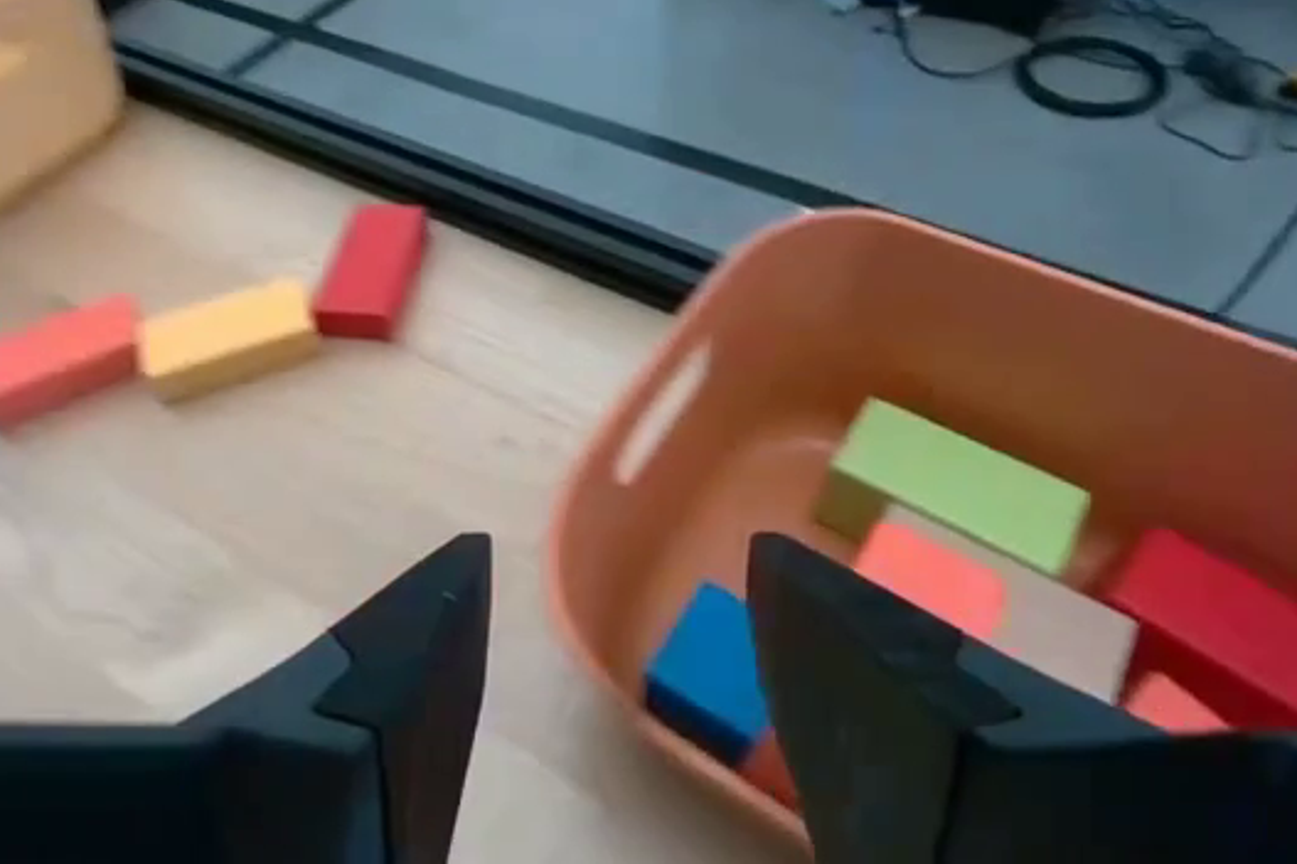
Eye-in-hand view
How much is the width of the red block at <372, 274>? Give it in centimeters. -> 3.3
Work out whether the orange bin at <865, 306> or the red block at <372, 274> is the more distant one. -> red block
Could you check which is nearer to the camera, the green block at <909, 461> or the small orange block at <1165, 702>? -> small orange block
